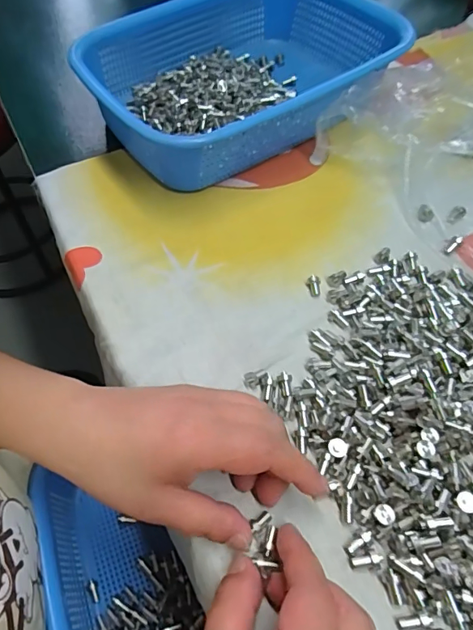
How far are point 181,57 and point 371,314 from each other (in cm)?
35.6

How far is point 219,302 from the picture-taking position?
0.342 m

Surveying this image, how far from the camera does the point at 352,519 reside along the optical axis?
271mm

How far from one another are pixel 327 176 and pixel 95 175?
213mm

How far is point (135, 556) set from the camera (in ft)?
1.242

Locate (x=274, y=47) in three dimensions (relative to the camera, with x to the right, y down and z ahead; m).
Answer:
(0.042, -0.317, 0.527)

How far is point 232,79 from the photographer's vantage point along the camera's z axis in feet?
1.464

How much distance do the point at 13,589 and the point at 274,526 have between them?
139mm

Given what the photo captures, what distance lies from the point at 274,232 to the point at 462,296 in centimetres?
14.1

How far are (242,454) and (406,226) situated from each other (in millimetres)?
252

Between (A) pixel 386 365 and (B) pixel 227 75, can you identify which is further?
(B) pixel 227 75

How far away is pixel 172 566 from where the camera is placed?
0.375 m

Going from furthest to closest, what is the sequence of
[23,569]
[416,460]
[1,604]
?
[416,460]
[23,569]
[1,604]

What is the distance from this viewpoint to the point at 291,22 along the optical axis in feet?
1.681

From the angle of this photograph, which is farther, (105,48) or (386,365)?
(105,48)

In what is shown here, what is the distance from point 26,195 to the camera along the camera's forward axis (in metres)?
1.387

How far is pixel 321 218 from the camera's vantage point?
0.384 metres

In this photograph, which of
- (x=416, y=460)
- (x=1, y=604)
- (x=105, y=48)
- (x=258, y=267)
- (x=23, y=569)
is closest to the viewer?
(x=1, y=604)

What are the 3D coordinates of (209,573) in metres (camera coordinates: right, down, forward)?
(-0.017, 0.139, 0.257)

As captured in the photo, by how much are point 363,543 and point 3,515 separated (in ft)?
0.638

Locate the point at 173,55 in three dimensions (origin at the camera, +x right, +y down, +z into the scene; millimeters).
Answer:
(-71, -288, 478)

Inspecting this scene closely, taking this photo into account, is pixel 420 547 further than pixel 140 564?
No

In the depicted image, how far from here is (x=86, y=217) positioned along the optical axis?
1.248 feet
